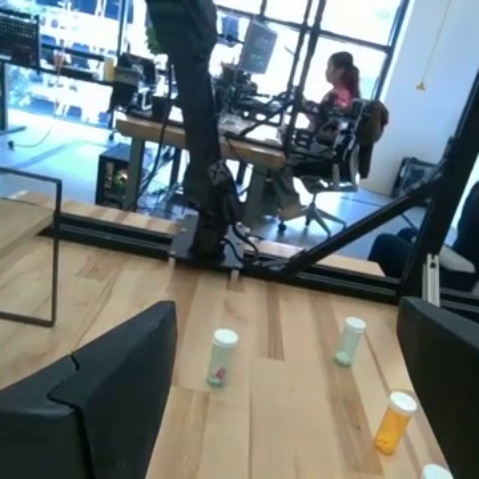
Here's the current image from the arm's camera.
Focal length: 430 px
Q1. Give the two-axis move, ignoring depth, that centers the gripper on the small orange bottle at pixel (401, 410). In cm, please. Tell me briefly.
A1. Approximately 13.9 centimetres right and 24.2 centimetres down.

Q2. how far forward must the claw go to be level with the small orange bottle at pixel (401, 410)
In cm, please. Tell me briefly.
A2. Roughly 24.4 centimetres ahead of the tips.

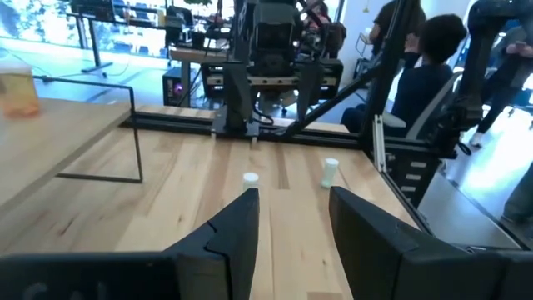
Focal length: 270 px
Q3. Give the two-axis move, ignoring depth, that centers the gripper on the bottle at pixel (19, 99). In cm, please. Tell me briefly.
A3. Approximately 33.9 centimetres left and 0.1 centimetres up.

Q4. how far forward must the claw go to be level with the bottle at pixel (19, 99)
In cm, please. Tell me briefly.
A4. Roughly 25.6 centimetres ahead of the tips.

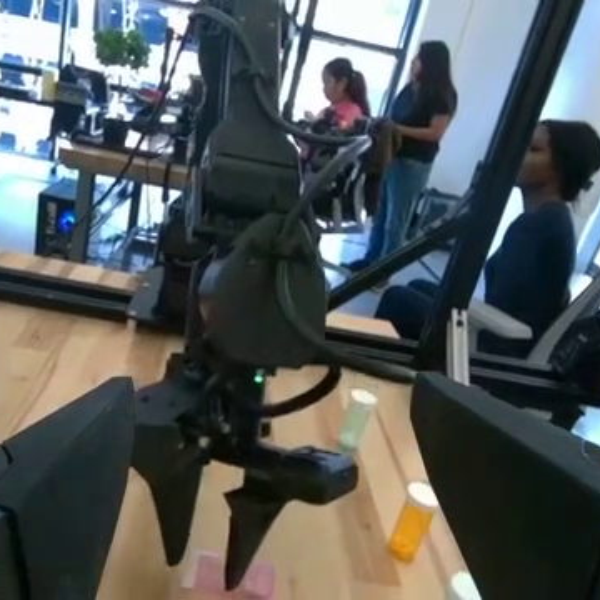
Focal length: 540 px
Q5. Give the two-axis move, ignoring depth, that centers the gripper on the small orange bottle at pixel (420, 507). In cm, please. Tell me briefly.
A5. Approximately 14.3 centimetres right and 23.6 centimetres down.

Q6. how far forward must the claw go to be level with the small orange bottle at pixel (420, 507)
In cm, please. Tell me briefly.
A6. Roughly 24.5 centimetres ahead of the tips.

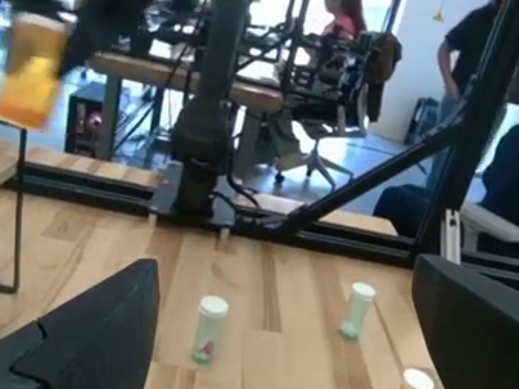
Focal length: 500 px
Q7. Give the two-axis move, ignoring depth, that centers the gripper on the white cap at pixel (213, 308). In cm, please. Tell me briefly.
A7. Approximately 3.6 centimetres left and 19.9 centimetres down.

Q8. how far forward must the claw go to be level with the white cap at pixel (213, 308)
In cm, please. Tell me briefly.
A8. Roughly 29.5 centimetres ahead of the tips.

